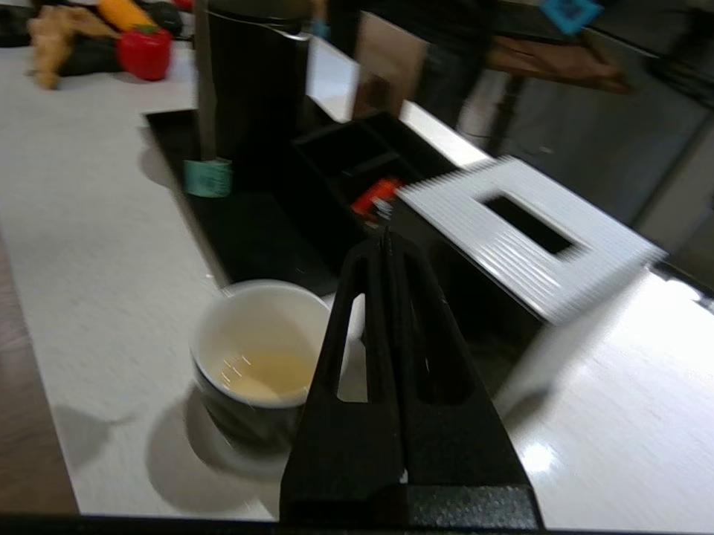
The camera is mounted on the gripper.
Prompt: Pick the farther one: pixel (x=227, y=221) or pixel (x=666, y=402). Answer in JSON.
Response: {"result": "pixel (x=227, y=221)"}

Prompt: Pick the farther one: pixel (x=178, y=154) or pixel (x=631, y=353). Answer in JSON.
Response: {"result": "pixel (x=178, y=154)"}

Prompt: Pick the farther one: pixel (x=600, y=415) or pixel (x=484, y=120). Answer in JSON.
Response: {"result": "pixel (x=484, y=120)"}

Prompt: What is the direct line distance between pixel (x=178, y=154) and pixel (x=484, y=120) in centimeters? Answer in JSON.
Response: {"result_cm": 119.7}

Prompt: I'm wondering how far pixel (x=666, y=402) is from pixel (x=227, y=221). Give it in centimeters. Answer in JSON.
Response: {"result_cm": 43.8}

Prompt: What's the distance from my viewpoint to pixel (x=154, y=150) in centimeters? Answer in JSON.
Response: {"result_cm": 58.4}

